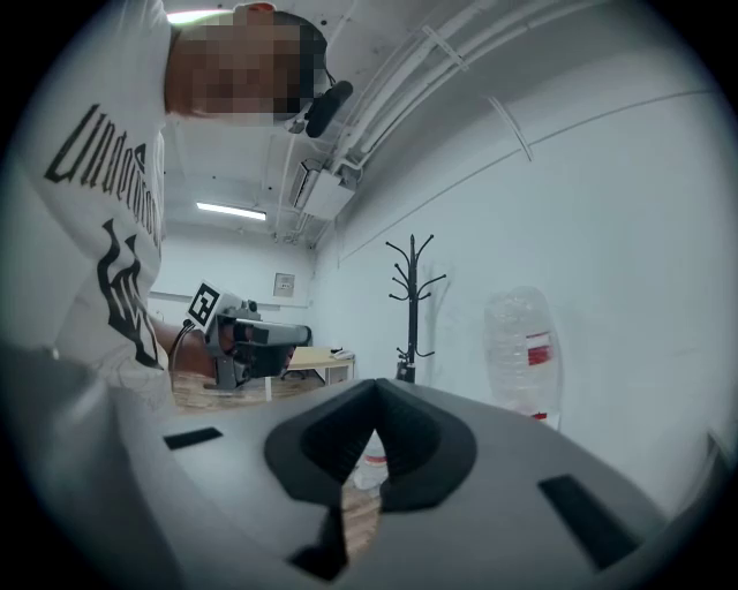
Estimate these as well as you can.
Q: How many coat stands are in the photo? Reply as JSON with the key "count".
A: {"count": 1}
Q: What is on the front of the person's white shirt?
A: Black gothic-style lettering
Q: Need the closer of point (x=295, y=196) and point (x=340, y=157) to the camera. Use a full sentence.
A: Depth-wise, of point (x=295, y=196) and point (x=340, y=157), the nearer is point (x=340, y=157).
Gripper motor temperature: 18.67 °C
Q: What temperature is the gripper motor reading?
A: The gripper motor is reading 18.67 °C.
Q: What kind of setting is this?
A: An indoor room with white walls
